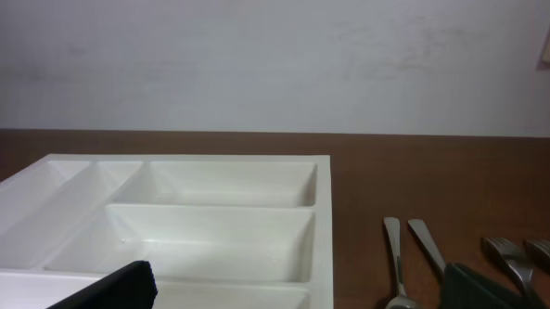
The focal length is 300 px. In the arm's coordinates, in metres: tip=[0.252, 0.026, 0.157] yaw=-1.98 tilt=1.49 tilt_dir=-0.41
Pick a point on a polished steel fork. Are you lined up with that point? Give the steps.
Polished steel fork: at (505, 254)
Where the gripper would land if lowered vertically: below the image
Gap right in the image ≈ 0.212 m
Gap up in the image ≈ 0.159 m
Image right, in the arm's axes = (cos(yaw), sin(yaw)) = (cos(-1.98), sin(-1.98)) = (-0.398, -0.917)
Image up, in the arm's axes = (-sin(yaw), cos(yaw)) = (0.917, -0.398)
Move = gap right × image right + gap up × image up = 0.212 × (-0.398, -0.917) + 0.159 × (0.917, -0.398) = (0.061, -0.258) m
Goal = tip + move = (0.252, 0.026) + (0.061, -0.258) = (0.313, -0.232) m
Length of the move = √(0.061² + (-0.258)²) = 0.265 m
Lined up (within 0.02 m)? 0.265 ≥ 0.02, so no
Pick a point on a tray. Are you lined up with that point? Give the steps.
Tray: at (221, 217)
Where the gripper would land if lowered vertically: below the image
Gap right in the image ≈ -0.087 m
Gap up in the image ≈ 0.198 m
Image right, in the arm's axes = (cos(yaw), sin(yaw)) = (cos(-1.98), sin(-1.98)) = (-0.398, -0.917)
Image up, in the arm's axes = (-sin(yaw), cos(yaw)) = (0.917, -0.398)
Move = gap right × image right + gap up × image up = -0.087 × (-0.398, -0.917) + 0.198 × (0.917, -0.398) = (0.216, 0.001) m
Goal = tip + move = (0.252, 0.026) + (0.216, 0.001) = (0.468, 0.027) m
Length of the move = √(0.216² + 0.001²) = 0.216 m
Lined up (within 0.02 m)? 0.216 ≥ 0.02, so no
